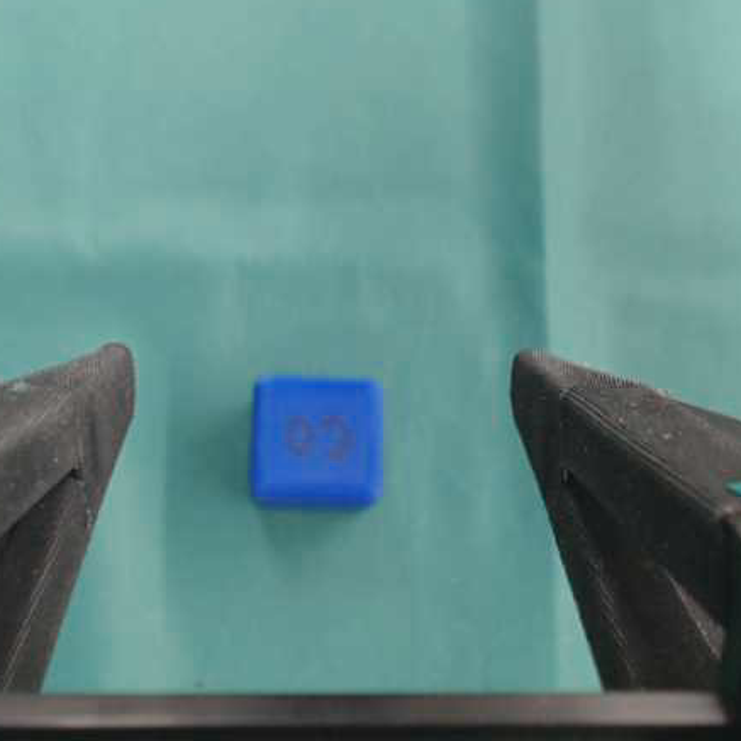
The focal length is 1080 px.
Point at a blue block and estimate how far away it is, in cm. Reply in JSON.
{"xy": [314, 438], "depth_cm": 32.0}
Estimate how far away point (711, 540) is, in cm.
10.0
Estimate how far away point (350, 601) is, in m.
0.348
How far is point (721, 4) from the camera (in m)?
0.407
